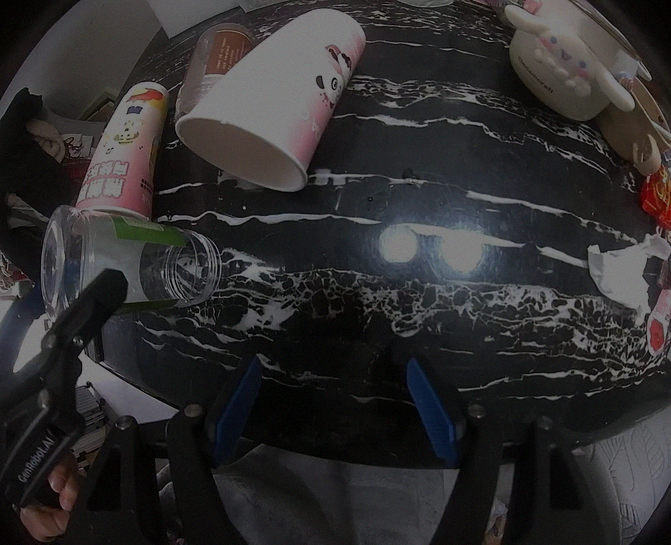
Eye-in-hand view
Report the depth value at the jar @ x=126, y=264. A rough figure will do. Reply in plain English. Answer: It's about 0.09 metres away.
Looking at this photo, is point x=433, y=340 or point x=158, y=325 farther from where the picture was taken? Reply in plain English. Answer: Point x=158, y=325 is farther.
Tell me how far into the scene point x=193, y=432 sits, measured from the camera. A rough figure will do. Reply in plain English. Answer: Maybe 0.06 metres.
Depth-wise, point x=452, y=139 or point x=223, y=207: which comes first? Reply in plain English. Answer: Point x=452, y=139 is the nearer one.
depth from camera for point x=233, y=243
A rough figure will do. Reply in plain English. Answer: Maybe 0.19 metres.
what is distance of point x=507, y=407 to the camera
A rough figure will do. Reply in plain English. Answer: Its depth is about 0.15 metres.
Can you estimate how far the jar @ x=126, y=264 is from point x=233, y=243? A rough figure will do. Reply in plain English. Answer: It comes to 0.10 metres.
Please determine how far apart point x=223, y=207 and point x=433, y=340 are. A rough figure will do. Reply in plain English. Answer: 0.19 metres or so.
